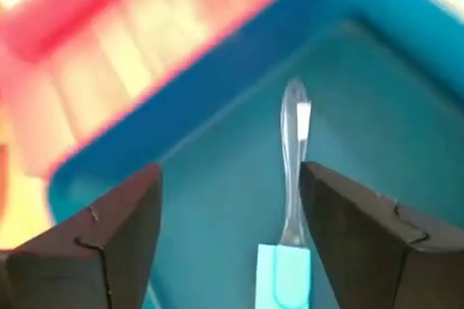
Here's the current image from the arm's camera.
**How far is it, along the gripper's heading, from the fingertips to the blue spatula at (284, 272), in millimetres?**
67 mm

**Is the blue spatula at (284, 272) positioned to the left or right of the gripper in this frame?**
Right

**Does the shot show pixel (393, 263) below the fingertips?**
Yes

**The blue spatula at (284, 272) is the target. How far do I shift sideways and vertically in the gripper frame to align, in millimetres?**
38 mm right, then 105 mm down

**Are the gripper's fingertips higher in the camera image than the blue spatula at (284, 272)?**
Yes

